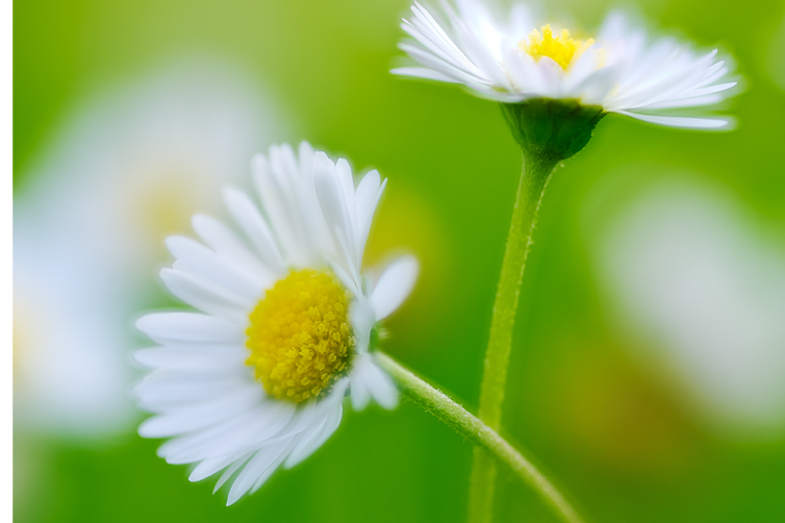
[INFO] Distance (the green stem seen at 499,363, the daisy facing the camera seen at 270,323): 1.5 centimetres
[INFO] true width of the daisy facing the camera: 2.1 centimetres
